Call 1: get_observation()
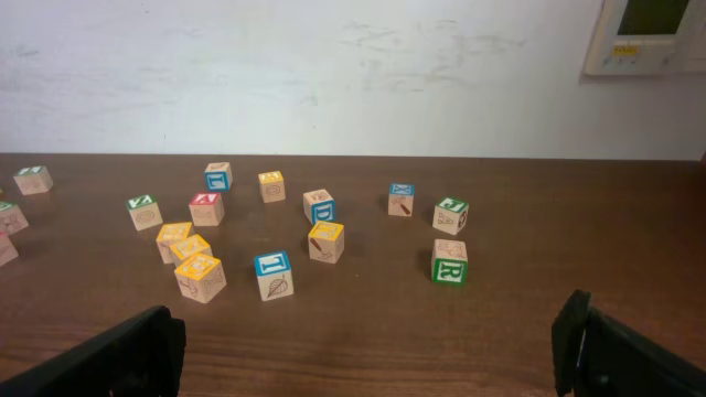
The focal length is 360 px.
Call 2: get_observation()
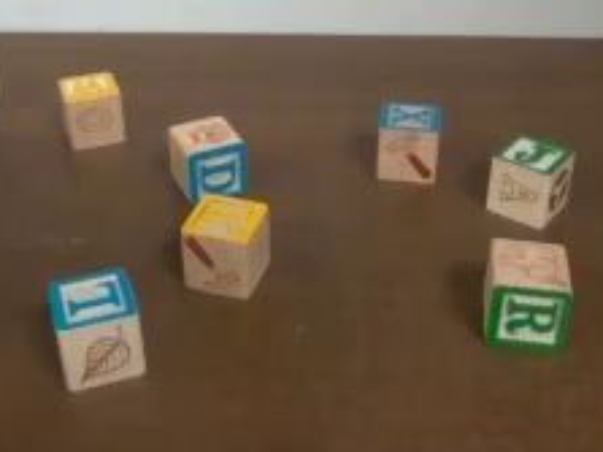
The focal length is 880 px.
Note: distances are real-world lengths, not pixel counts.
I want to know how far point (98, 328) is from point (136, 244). 94 millimetres
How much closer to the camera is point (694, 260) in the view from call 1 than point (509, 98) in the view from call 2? 160 millimetres
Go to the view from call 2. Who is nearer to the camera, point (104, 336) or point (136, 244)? point (104, 336)
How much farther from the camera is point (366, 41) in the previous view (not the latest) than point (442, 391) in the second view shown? 201 millimetres
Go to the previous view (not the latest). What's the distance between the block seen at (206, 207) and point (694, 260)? 546 millimetres
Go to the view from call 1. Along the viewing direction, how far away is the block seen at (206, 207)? 431 millimetres
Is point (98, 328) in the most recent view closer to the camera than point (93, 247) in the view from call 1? yes
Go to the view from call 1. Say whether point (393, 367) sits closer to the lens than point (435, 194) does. yes
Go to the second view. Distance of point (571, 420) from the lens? 326 millimetres
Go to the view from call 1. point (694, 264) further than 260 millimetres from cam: yes
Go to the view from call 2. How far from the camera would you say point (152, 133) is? 501 millimetres
